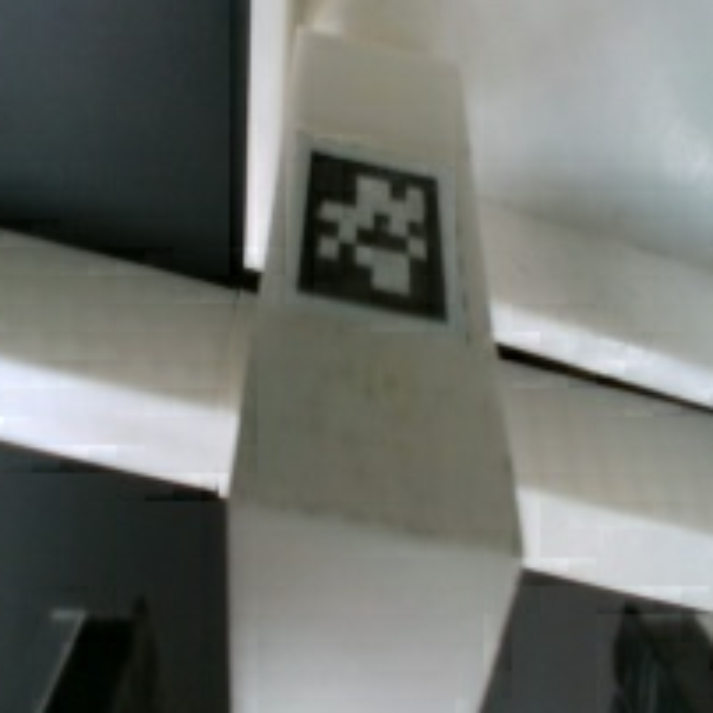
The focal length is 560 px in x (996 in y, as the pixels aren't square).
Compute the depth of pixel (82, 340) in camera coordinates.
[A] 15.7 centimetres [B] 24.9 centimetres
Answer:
A
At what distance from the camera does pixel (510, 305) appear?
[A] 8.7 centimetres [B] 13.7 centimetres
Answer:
B
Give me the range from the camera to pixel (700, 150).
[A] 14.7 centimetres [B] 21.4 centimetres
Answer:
A
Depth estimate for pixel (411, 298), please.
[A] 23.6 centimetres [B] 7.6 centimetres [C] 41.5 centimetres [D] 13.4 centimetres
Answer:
B
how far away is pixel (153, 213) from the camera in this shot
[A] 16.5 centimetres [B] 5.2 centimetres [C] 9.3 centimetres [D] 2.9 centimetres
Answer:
A
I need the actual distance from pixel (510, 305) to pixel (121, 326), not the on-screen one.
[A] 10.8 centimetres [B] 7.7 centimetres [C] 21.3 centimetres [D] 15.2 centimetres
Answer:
A
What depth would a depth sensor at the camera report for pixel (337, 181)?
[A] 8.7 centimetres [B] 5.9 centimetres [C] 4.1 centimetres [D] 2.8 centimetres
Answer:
A
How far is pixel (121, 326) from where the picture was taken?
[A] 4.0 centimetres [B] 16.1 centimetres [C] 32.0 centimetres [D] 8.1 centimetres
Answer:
B
